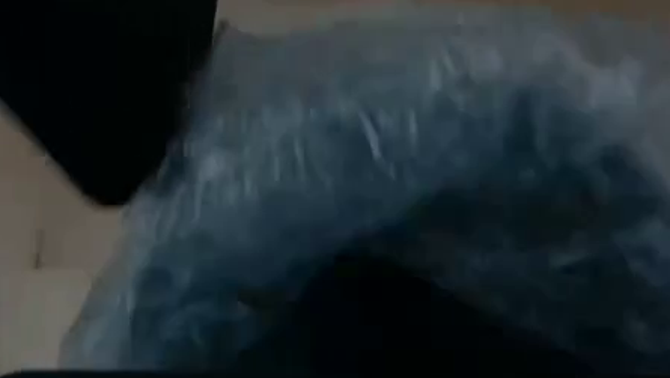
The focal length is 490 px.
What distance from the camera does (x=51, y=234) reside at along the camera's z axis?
0.528 ft

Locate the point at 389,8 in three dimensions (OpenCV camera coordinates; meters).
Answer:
(0.017, -0.056, 0.152)

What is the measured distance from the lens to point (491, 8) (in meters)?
0.150

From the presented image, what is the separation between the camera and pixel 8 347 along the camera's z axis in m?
0.160

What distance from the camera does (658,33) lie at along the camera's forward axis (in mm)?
144

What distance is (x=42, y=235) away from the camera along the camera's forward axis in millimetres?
161

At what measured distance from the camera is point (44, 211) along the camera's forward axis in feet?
0.530

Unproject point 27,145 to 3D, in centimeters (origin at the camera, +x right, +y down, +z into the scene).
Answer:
(-10.7, -1.5, 16.4)

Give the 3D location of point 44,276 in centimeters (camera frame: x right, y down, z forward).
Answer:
(-9.9, 3.0, 16.0)

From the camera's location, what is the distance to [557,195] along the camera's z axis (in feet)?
0.368

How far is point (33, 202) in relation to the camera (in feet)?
0.533

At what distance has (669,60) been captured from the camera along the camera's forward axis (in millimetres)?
144
